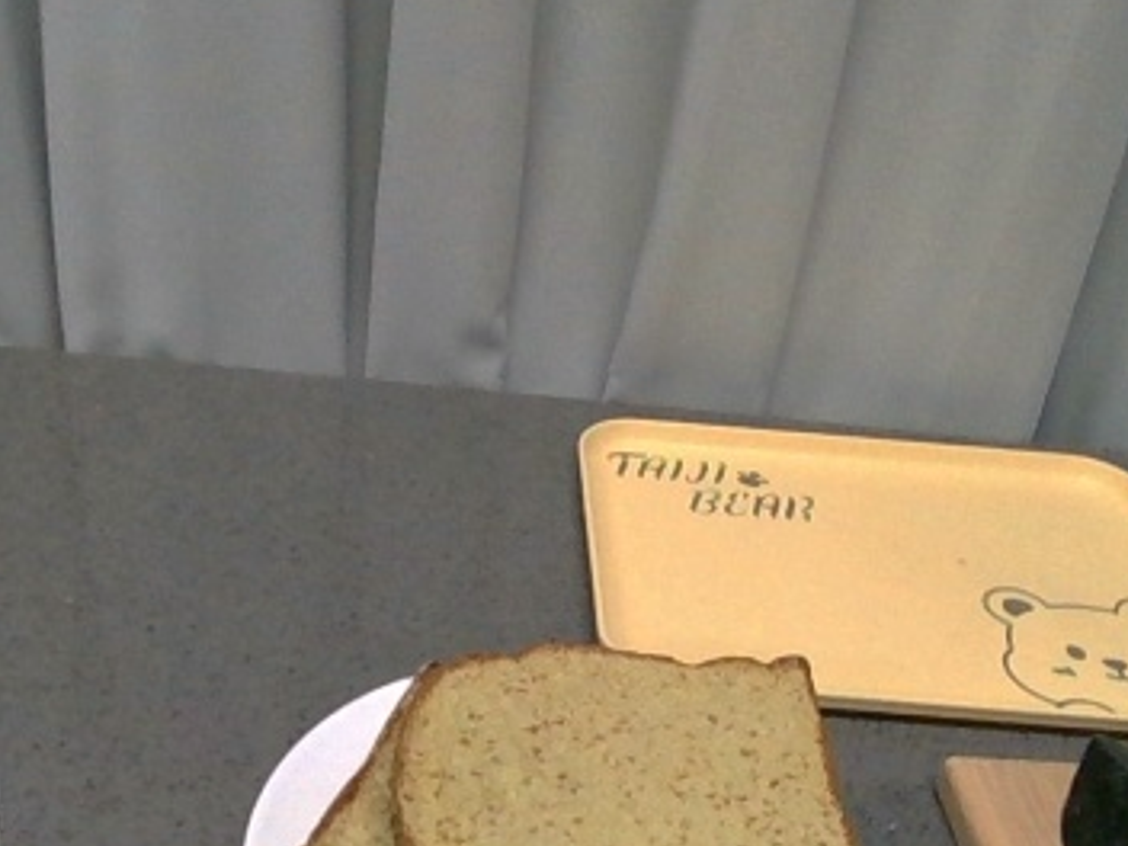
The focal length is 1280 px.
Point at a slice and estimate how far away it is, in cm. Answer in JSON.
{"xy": [607, 809], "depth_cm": 38.8}
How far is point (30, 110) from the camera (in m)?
0.712
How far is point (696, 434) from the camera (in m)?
0.725
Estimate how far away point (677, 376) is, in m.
0.745
